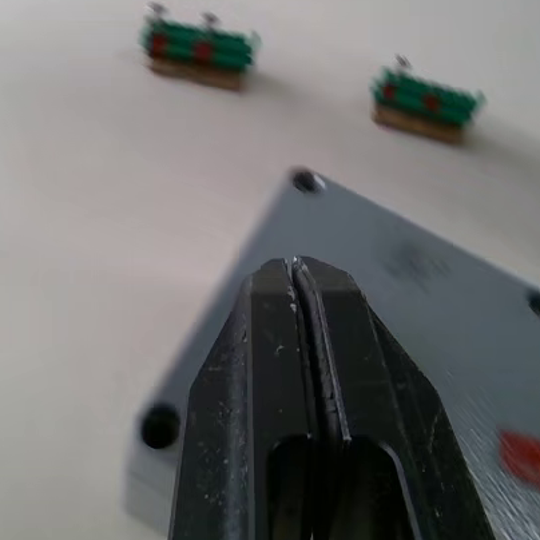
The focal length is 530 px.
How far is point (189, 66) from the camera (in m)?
0.231
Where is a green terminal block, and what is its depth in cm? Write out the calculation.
Location: (416, 106)
Edge pixels: (373, 83), (467, 124)
Apparent size = √((467 - 373)² + (124 - 83)²) = 103 px
Real size ≈ 4.7 cm
Depth = focal length × real size / apparent size = 530 × 4.7 / 103 = 24.2 cm
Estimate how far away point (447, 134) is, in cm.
24.1
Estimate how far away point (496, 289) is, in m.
0.128
